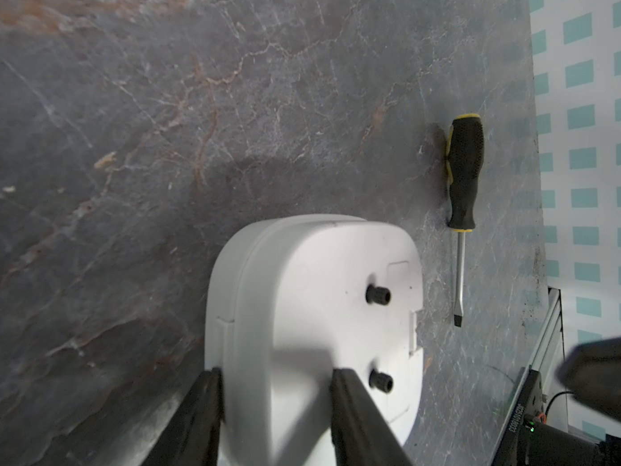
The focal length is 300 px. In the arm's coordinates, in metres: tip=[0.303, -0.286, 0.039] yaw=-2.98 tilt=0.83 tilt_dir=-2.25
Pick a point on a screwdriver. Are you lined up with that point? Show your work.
Screwdriver: pixel (465, 140)
Going straight down, the gripper lands at: (272, 390)
Gap right in the picture ≈ 0.185 m
Gap up in the picture ≈ 0.111 m
Picture right, in the arm's axes = (cos(yaw), sin(yaw)) = (cos(-2.98), sin(-2.98)) = (-0.987, -0.161)
Picture up, in the arm's axes = (-sin(yaw), cos(yaw)) = (0.161, -0.987)
Move = gap right × picture right + gap up × picture up = 0.185 × (-0.987, -0.161) + 0.111 × (0.161, -0.987) = (-0.165, -0.139) m
New position = tip + move = (0.303, -0.286) + (-0.165, -0.139) = (0.138, -0.425) m
Distance to move = √((-0.165)² + (-0.139)²) = 0.216 m
Lined up (within 0.02 m)? 0.216 ≥ 0.02, so no
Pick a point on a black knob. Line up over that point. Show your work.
Black knob: pixel (376, 292)
Going straight down, the gripper lands at: (272, 390)
Gap right in the picture ≈ 0.033 m
Gap up in the picture ≈ 0.027 m
Picture right, in the arm's axes = (cos(yaw), sin(yaw)) = (cos(-2.98), sin(-2.98)) = (-0.987, -0.161)
Picture up, in the arm's axes = (-sin(yaw), cos(yaw)) = (0.161, -0.987)
Move = gap right × picture right + gap up × picture up = 0.033 × (-0.987, -0.161) + 0.027 × (0.161, -0.987) = (-0.028, -0.032) m
New position = tip + move = (0.303, -0.286) + (-0.028, -0.032) = (0.275, -0.318) m
Distance to move = √((-0.028)² + (-0.032)²) = 0.043 m
Lined up before moving (within 0.02 m)? 0.043 ≥ 0.02, so no
